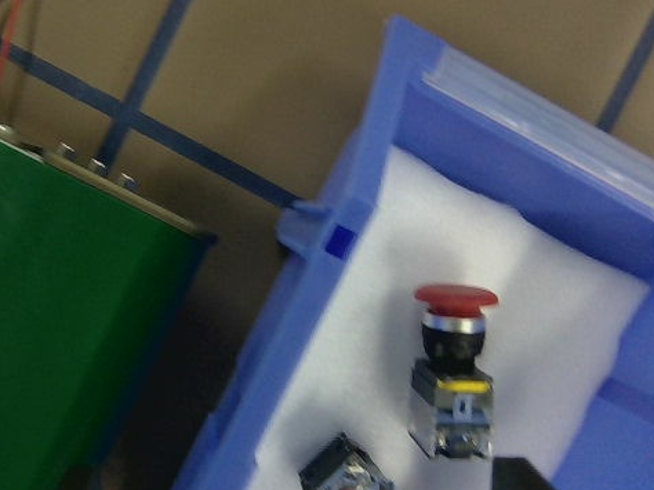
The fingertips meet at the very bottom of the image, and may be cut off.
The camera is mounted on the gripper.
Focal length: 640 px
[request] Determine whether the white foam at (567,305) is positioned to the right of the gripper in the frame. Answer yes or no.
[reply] yes
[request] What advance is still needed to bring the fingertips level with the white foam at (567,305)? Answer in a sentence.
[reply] The fingertips would come level with the white foam at (567,305) after a forward move of 179 mm.
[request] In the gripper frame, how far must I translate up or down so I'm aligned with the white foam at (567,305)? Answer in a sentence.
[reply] According to the wrist camera, the white foam at (567,305) sits relative to the claw's center line at 5 mm up.
